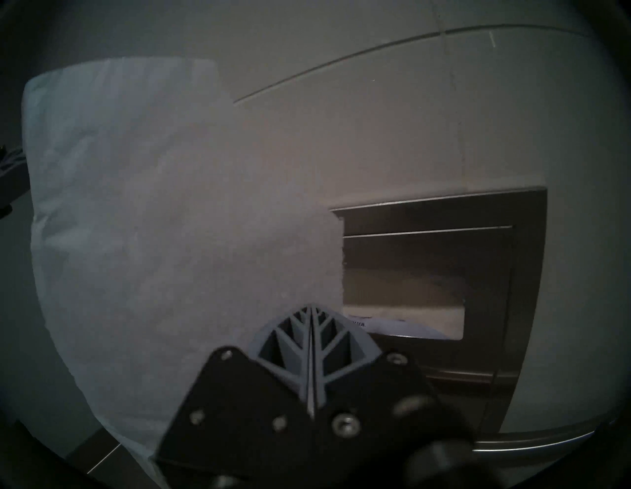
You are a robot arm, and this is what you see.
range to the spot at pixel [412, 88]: 16 cm
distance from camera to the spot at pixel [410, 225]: 20 cm
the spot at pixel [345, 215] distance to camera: 22 cm
